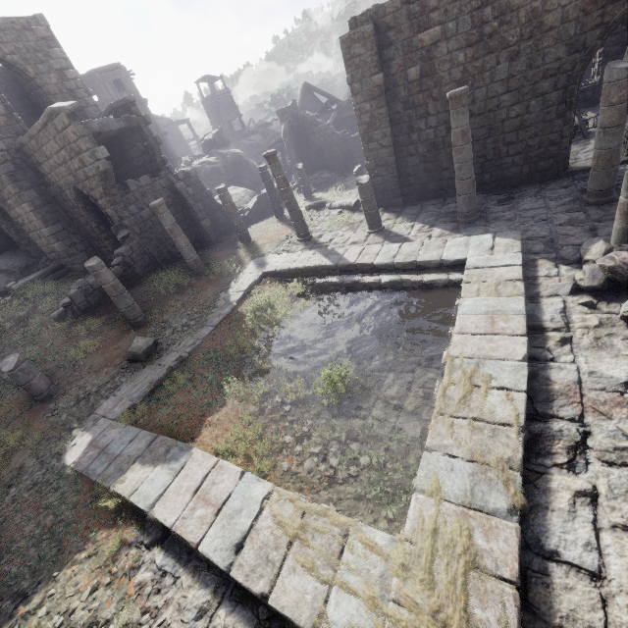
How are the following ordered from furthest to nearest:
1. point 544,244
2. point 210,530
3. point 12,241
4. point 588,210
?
point 12,241
point 588,210
point 544,244
point 210,530

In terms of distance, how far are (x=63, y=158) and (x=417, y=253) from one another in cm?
1458

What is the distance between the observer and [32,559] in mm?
5621

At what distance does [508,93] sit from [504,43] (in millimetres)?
1416

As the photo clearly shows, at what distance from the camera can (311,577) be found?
154 inches

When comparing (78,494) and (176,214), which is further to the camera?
(176,214)

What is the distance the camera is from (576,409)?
4.75 metres

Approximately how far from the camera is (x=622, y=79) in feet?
24.5

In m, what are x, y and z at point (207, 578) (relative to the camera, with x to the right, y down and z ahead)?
(-1.55, 3.84, 4.56)

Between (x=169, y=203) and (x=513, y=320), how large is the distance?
15451 millimetres

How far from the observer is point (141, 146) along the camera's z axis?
14758 millimetres

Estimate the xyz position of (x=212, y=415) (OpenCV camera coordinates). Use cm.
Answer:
(-242, 242, 749)

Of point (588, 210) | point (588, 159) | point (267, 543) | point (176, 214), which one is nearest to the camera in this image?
point (267, 543)

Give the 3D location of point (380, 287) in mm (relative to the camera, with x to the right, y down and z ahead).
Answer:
(2080, -816, 9859)

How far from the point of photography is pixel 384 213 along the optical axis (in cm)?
1423

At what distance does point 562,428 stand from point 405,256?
622 cm

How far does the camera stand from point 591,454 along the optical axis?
4.25m

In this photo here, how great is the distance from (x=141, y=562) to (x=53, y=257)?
1841cm

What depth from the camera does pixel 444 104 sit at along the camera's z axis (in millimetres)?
11555

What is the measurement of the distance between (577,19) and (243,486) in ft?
48.8

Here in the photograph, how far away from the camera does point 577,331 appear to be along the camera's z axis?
5852mm

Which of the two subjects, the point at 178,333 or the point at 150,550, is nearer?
the point at 150,550

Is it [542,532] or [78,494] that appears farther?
[78,494]
